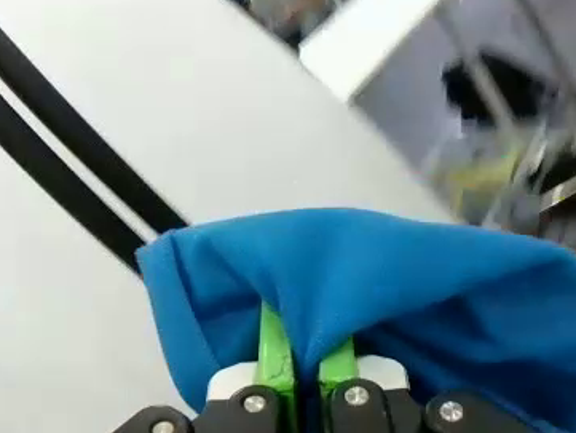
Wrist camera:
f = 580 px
**Question:** What's nearer the camera in this picture, the spot at pixel (353, 189) or the spot at pixel (203, 42)?
**Answer:** The nearer one is the spot at pixel (203, 42).

**Question:** Relative to the camera, is the spot at pixel (548, 93) nearer than the spot at pixel (567, 165)? Return a boolean.
**Answer:** false

**Question:** Compute the depth of the spot at pixel (541, 85) in camera coordinates.
**Answer:** The depth is 2.28 m.

**Question:** The spot at pixel (479, 149) is how far from the camera?
**Answer:** 2.34 m.

**Question:** the camera and the spot at pixel (565, 125) more than 5 m apart? Return a boolean.
**Answer:** false

